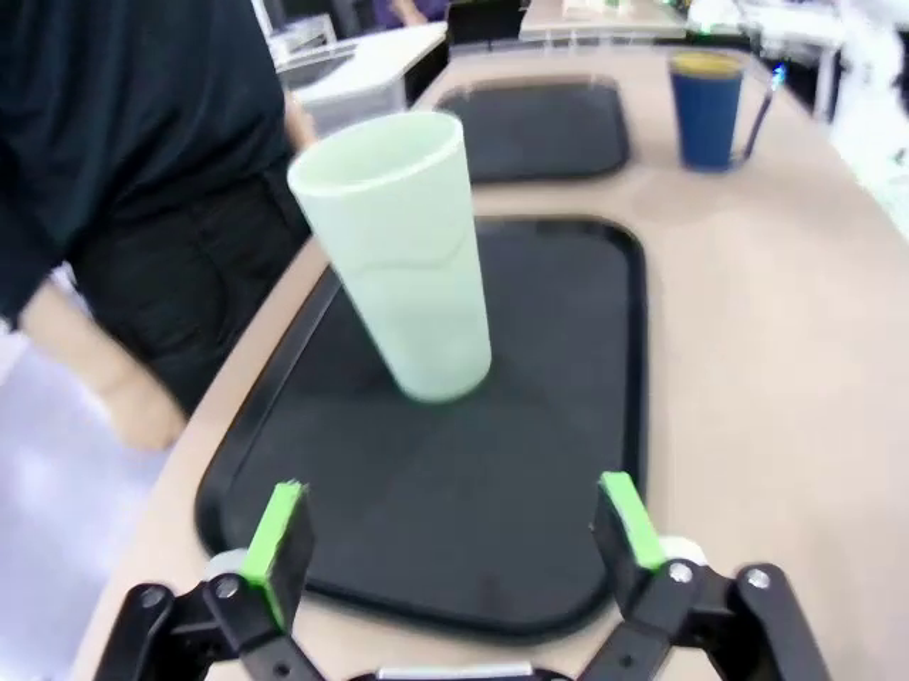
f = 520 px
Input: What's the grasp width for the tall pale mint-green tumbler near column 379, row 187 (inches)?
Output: 2.9 in
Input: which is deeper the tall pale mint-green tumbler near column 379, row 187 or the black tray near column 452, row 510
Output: the black tray
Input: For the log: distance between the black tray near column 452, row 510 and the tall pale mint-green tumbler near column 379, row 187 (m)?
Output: 0.169 m
